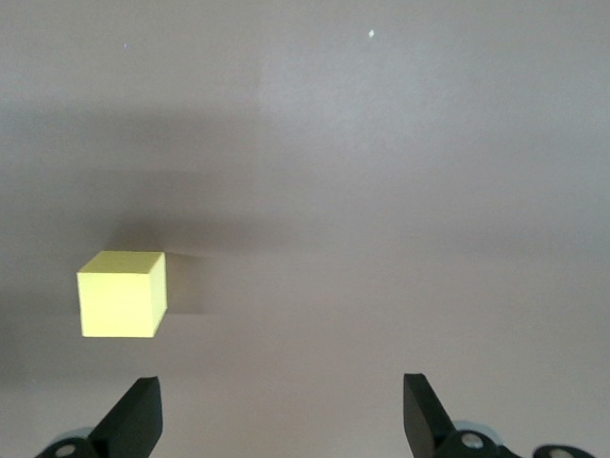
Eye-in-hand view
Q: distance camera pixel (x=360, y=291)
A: approx. 44.8 cm
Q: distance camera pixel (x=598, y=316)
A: approx. 48.8 cm
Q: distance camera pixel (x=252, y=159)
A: approx. 39.9 cm
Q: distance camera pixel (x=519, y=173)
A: approx. 43.0 cm
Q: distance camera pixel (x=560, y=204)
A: approx. 44.4 cm
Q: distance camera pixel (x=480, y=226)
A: approx. 44.1 cm
